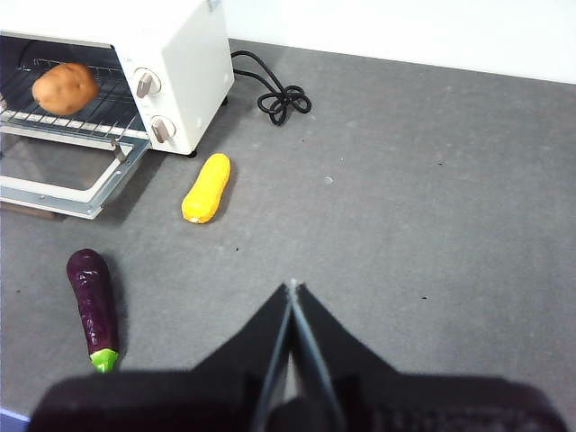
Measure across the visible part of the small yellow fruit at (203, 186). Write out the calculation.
Physical size: about 4.1 cm
Edge pixels: (195, 181), (220, 196)
Apparent size = sqrt((220 - 195)^2 + (196 - 181)^2) = 29 px
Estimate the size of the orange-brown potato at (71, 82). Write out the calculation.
Physical size: about 8.4 cm
Edge pixels: (43, 107), (88, 69)
Apparent size = sqrt((88 - 43)^2 + (107 - 69)^2) = 59 px
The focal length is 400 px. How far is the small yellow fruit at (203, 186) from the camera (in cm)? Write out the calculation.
Depth = focal length * physical size / apparent size = 400 * 4.1 / 29 = 56.6 cm
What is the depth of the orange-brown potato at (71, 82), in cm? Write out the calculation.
Depth = focal length * physical size / apparent size = 400 * 8.4 / 59 = 56.9 cm
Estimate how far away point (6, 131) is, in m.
0.65
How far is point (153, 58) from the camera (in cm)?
49.9
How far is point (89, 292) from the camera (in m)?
0.47
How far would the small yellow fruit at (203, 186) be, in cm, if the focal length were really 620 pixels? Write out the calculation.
Depth = focal length * physical size / apparent size = 620 * 4.1 / 29 = 87.7 cm
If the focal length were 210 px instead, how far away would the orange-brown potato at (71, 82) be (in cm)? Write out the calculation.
Depth = focal length * physical size / apparent size = 210 * 8.4 / 59 = 29.9 cm
